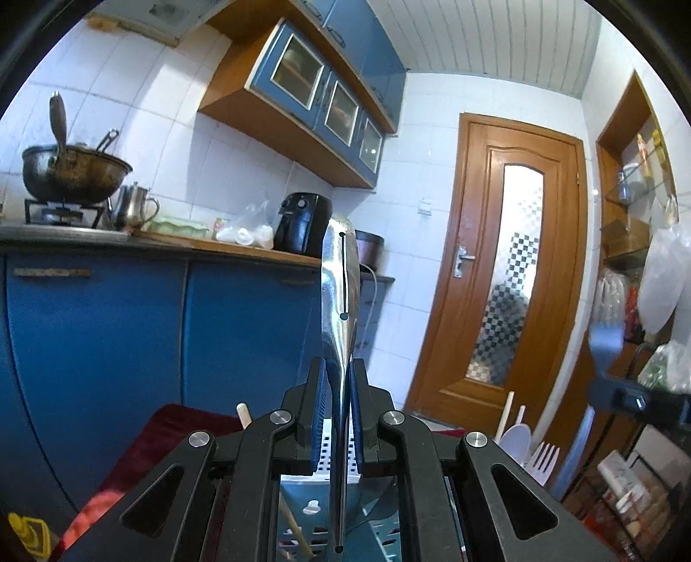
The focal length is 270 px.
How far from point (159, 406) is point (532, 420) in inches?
68.71

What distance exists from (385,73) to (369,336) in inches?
62.39

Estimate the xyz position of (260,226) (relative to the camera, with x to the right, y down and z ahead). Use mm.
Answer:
(-294, -257, 934)

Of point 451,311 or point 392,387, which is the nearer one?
point 451,311

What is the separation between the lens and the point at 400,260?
5.023ft

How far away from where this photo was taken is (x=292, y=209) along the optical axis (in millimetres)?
1069

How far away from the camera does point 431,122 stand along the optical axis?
55.07 inches

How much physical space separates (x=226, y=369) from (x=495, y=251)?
1.387 metres

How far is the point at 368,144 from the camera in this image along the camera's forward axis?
1.353 m

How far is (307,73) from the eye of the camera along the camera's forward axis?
2.633 feet

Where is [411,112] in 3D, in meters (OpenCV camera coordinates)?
(0.483, -1.240, 1.448)

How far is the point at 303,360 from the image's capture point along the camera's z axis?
0.930m

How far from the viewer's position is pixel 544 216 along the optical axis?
3.705ft

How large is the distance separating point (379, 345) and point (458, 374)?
19.87 inches

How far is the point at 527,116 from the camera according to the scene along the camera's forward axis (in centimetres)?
109.3

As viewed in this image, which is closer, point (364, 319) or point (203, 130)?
point (203, 130)

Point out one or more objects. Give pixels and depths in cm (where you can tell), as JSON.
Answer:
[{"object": "white spoon", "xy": [516, 441]}, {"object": "wooden door", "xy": [505, 264], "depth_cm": 126.1}, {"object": "shiny metal spatula", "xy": [340, 277], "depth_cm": 13.6}]

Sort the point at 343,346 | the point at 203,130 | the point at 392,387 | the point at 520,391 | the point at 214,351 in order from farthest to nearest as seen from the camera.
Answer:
the point at 392,387, the point at 520,391, the point at 203,130, the point at 214,351, the point at 343,346
